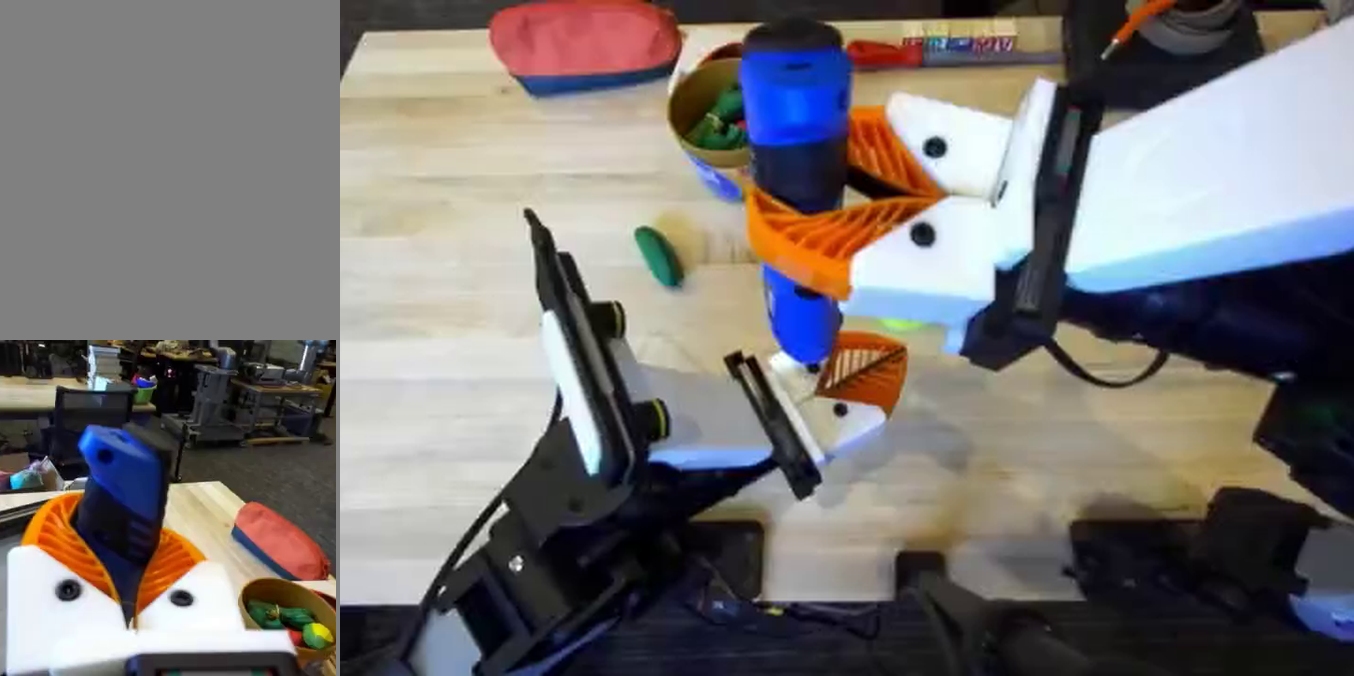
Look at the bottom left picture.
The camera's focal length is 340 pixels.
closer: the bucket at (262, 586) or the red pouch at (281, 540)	the bucket
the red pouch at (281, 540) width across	10 centimetres
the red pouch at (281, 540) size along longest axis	23 centimetres
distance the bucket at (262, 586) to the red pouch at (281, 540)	20 centimetres
